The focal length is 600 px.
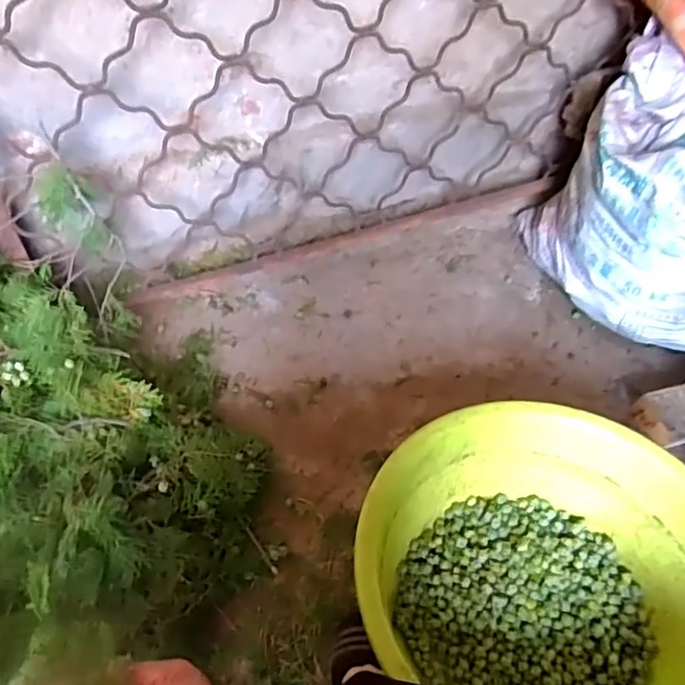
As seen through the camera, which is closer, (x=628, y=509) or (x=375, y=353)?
(x=628, y=509)

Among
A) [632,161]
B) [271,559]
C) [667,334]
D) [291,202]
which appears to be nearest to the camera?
[271,559]

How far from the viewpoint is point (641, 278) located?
3.220 ft

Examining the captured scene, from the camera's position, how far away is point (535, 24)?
3.767ft

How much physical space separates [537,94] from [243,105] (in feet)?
1.93

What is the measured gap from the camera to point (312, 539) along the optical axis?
851 mm

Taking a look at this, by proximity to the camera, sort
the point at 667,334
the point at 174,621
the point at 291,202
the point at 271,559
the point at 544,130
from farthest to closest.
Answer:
the point at 544,130 > the point at 291,202 > the point at 667,334 > the point at 271,559 > the point at 174,621

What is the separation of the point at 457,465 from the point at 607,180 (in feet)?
1.57

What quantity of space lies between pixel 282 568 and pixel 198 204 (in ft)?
2.16

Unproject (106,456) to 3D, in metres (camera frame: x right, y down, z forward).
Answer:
(-0.320, 0.156, 0.785)

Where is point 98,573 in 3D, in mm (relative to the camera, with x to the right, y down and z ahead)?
(-298, 282, 689)

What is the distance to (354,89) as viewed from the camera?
1.14m

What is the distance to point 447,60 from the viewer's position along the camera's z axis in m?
1.15

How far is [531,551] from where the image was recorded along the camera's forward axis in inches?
32.28

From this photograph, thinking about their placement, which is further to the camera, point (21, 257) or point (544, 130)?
point (544, 130)

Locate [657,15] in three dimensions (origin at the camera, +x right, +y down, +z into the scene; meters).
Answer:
(0.475, -0.489, 1.007)

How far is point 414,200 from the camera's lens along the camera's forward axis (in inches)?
49.60

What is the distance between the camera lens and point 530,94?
126.8 cm

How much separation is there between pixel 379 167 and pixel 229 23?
1.203ft

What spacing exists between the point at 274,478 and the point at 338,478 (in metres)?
0.10

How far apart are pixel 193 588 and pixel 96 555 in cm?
13.3

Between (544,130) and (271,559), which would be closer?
(271,559)

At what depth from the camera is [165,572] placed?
733mm
